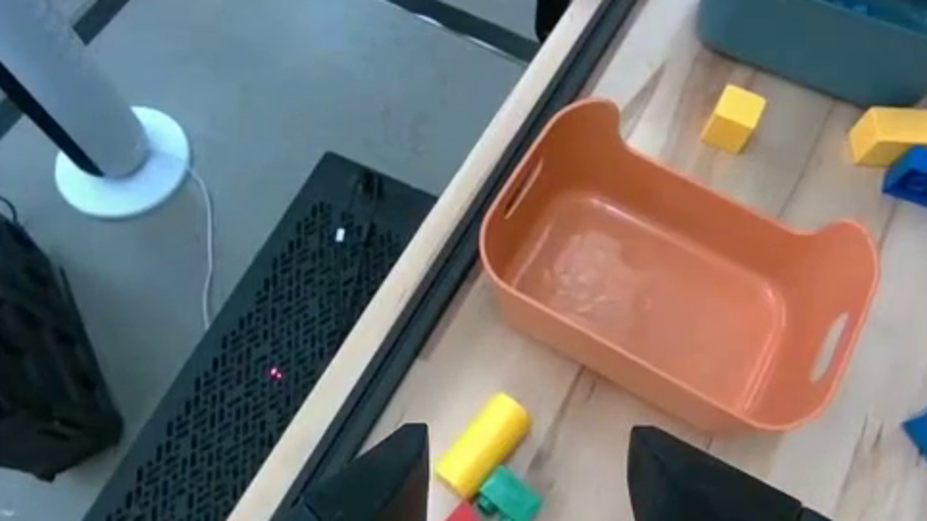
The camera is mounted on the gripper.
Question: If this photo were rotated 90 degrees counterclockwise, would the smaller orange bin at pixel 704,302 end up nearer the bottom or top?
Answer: Top.

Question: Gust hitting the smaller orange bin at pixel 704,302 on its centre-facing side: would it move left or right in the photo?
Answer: Right.

